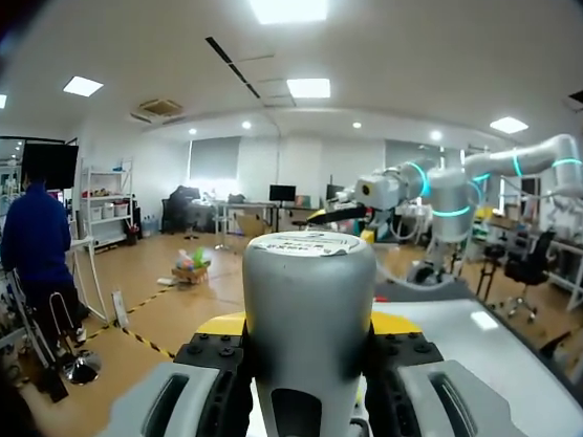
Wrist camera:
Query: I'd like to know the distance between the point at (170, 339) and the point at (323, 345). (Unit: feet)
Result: 6 ft
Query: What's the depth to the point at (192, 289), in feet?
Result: 7 ft
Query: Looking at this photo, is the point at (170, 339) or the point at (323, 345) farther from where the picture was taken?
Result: the point at (170, 339)
